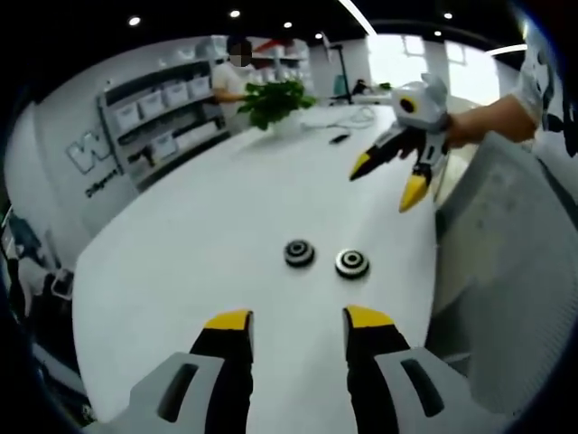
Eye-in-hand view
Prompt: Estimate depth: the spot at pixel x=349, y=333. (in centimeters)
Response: 8.1 cm.

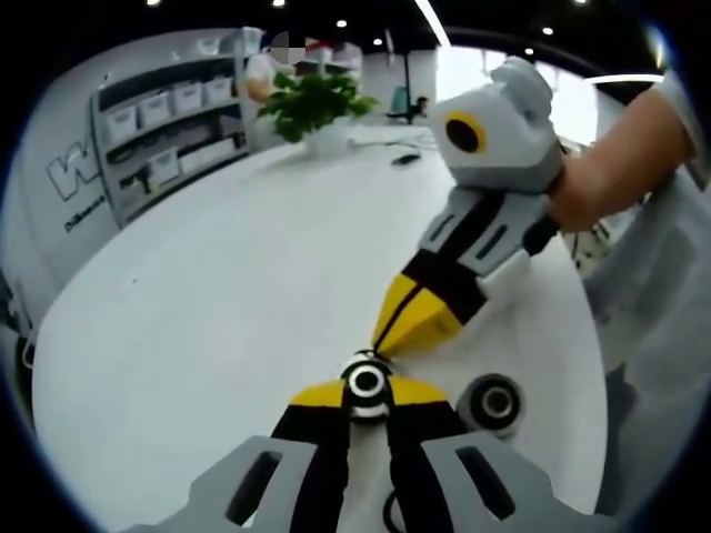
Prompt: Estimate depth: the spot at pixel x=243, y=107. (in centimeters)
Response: 155.5 cm.

